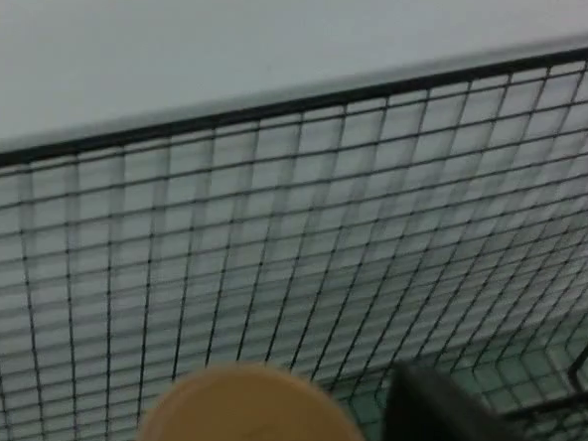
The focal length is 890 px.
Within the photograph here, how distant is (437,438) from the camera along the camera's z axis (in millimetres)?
100

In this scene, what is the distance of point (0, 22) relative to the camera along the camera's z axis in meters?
0.207

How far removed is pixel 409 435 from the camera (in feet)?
0.356

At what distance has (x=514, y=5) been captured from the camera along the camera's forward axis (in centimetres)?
28.4

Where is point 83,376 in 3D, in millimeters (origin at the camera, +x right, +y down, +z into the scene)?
(-87, 65, 366)

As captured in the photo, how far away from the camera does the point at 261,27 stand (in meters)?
0.245

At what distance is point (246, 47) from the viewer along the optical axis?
24.9 cm

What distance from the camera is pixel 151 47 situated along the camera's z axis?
0.234 meters

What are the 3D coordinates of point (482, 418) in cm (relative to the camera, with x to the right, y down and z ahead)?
(2.0, 2.1, 10.2)

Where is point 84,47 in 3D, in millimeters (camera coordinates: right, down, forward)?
(-53, -44, 224)

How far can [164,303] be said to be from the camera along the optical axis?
13.71 inches

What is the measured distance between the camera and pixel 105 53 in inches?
9.01
